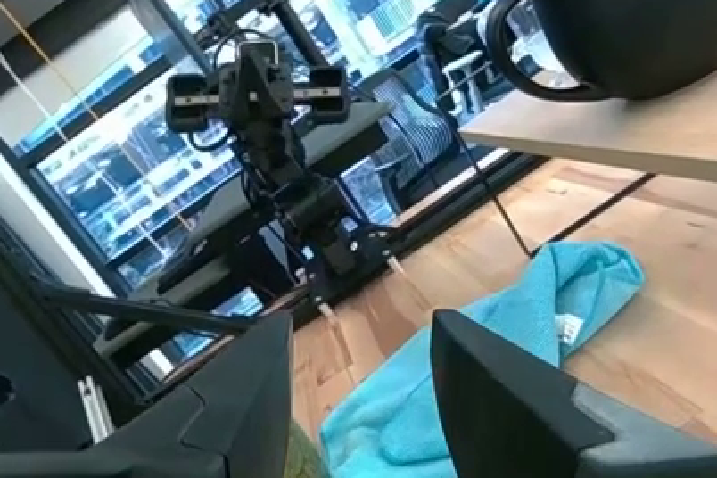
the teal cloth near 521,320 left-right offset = 14.9 cm to the right
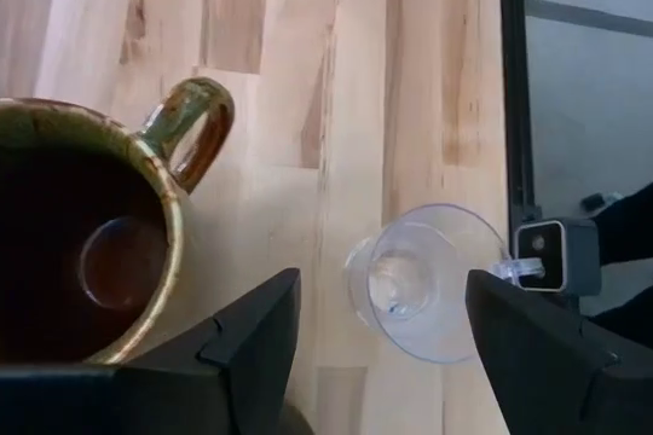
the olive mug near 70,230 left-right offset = 16.2 cm to the left
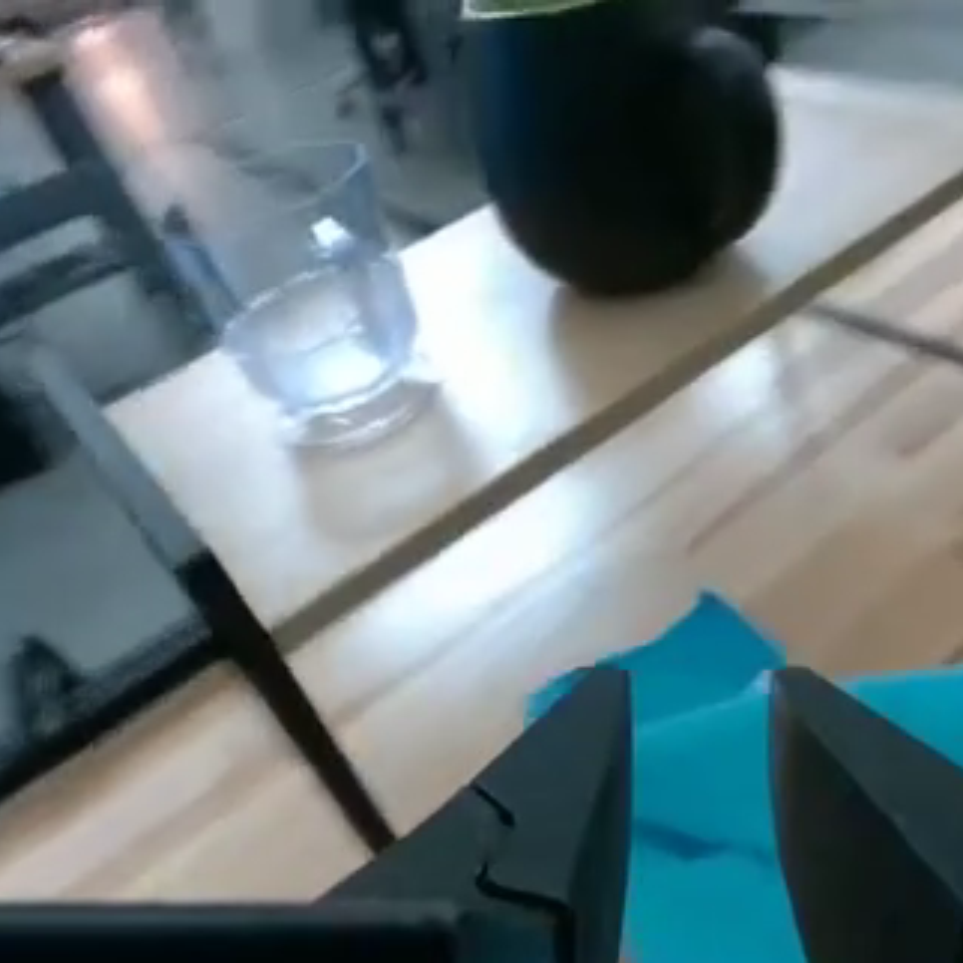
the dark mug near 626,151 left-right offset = 1.1 cm to the left
